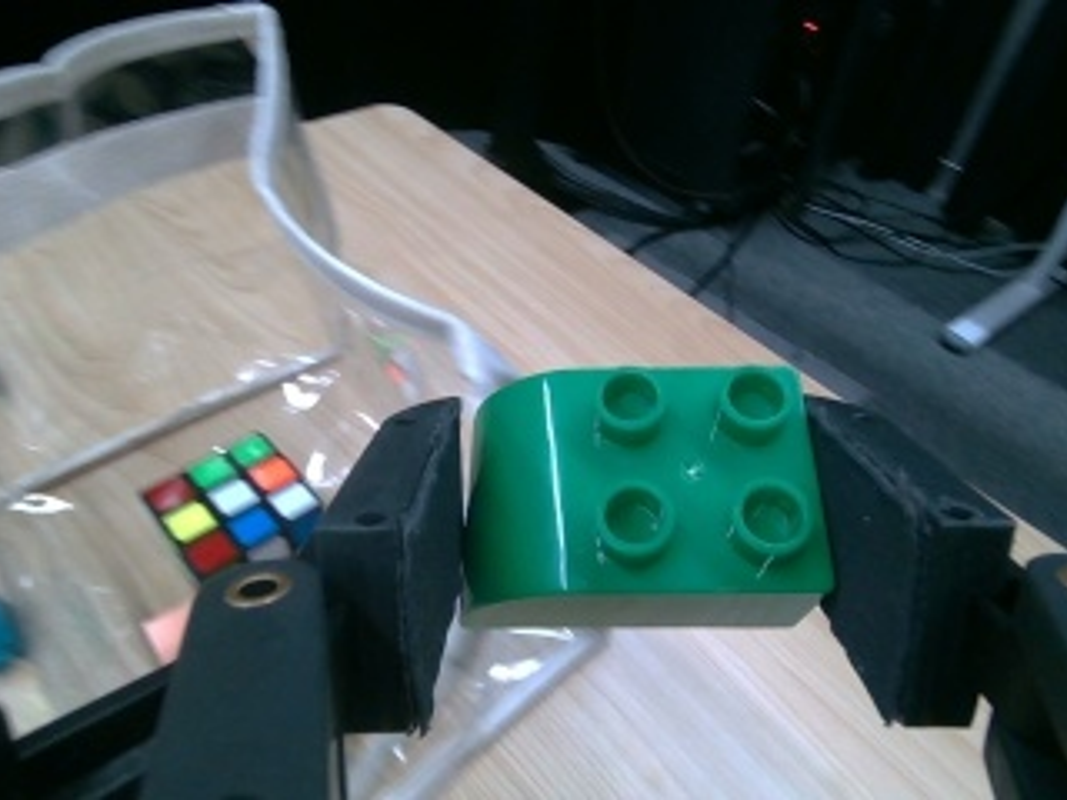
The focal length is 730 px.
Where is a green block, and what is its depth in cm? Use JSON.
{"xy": [648, 505], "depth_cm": 8.6}
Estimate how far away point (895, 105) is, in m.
1.967
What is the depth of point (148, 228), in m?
0.525
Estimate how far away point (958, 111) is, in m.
1.913
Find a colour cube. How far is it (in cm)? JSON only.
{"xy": [235, 508], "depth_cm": 29.9}
